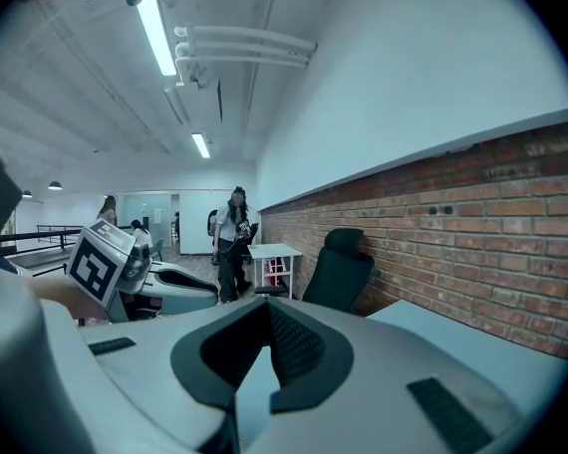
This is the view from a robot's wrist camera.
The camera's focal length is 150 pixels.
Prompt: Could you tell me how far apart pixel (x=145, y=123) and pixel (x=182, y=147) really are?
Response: approximately 4.3 ft

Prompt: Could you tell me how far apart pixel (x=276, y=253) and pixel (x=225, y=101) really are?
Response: approximately 8.3 ft

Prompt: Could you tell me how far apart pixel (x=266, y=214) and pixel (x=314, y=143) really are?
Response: approximately 8.1 ft

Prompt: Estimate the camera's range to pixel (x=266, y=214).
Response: approximately 11.4 ft

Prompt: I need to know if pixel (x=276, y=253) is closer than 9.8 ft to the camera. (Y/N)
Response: Y

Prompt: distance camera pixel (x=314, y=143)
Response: approximately 3.7 ft

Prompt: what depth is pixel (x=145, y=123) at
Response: approximately 6.5 ft

